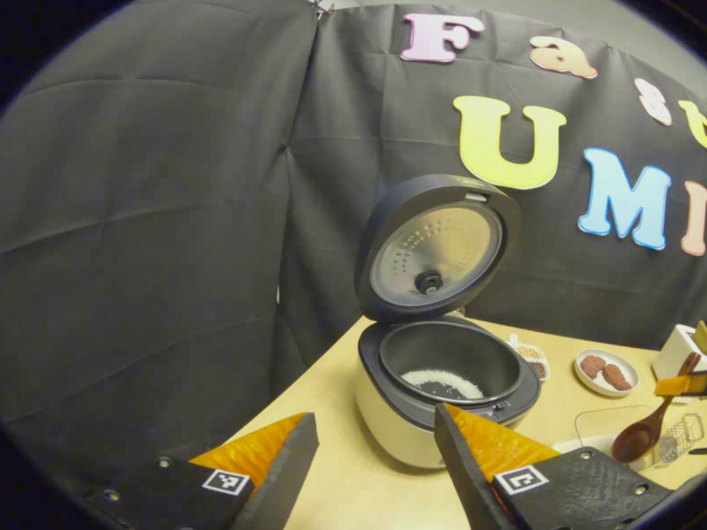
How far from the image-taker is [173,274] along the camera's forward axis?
0.631 metres

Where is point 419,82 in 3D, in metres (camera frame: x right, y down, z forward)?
(0.199, -0.685, 0.727)

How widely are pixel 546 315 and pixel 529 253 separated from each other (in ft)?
0.787

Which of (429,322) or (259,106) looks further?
(259,106)

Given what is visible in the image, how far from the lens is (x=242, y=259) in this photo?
81.3cm

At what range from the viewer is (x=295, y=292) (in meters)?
1.019

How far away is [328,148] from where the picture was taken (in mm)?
865

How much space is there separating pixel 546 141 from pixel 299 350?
1229 millimetres

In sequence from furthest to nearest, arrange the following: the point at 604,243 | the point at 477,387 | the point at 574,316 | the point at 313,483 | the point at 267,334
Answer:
the point at 267,334, the point at 574,316, the point at 604,243, the point at 477,387, the point at 313,483

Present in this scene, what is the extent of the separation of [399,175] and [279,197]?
0.395 metres

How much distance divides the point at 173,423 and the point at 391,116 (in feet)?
4.195

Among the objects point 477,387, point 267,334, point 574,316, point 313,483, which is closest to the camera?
point 313,483

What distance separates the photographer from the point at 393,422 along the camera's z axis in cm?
28.6

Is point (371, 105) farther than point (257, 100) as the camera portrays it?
Yes

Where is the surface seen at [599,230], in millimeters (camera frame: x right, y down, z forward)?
(747, -134, 618)

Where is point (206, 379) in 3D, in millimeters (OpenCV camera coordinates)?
(-460, 389, 722)

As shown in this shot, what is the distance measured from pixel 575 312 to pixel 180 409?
1.287 m

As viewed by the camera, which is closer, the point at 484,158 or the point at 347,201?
the point at 484,158

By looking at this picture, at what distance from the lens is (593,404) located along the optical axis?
378 millimetres

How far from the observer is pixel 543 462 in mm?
57

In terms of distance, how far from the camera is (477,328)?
1.490ft

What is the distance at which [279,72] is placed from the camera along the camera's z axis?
2.458 feet

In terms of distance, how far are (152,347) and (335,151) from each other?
0.857m
